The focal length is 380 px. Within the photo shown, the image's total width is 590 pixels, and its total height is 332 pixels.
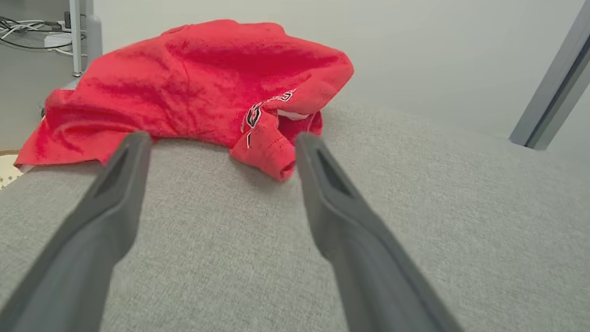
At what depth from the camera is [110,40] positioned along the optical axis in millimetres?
944

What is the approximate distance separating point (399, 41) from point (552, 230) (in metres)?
0.500

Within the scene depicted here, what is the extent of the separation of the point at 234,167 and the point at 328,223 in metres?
0.244

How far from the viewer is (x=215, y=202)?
0.287 meters

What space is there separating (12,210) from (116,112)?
0.350 ft

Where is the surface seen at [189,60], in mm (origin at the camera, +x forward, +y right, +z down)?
(322, -93, -93)

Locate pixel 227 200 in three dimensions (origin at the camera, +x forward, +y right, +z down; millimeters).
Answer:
(291, -52, 26)

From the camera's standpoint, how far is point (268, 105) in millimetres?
283

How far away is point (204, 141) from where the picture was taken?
333 millimetres

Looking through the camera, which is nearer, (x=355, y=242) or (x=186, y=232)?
(x=355, y=242)

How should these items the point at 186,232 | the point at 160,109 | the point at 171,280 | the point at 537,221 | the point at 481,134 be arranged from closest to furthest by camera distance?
the point at 171,280, the point at 186,232, the point at 160,109, the point at 537,221, the point at 481,134

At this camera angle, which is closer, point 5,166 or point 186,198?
point 186,198

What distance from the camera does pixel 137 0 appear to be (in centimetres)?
85.8

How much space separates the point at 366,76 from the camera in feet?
2.624

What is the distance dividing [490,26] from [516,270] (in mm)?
544

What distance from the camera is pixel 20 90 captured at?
1.104 m

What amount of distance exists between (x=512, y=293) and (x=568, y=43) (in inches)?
23.08

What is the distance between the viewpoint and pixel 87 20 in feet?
3.059

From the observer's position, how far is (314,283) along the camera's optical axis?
0.250 meters

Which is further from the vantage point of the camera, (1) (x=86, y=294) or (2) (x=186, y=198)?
(2) (x=186, y=198)

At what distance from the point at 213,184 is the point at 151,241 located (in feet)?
0.232

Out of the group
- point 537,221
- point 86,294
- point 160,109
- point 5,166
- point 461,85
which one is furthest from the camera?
point 461,85

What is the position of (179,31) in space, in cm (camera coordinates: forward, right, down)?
(31.5, -10.1, -11.8)
